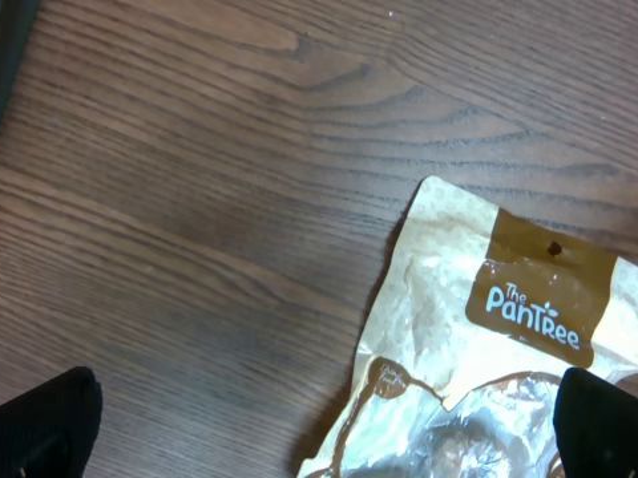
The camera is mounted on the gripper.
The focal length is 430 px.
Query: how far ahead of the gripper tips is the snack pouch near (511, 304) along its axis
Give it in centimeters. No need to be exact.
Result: 11 cm or so.
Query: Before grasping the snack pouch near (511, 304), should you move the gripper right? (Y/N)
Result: Y.
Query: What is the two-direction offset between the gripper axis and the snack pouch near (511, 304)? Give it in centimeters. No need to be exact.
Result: Move the gripper 10 cm right and 5 cm down.
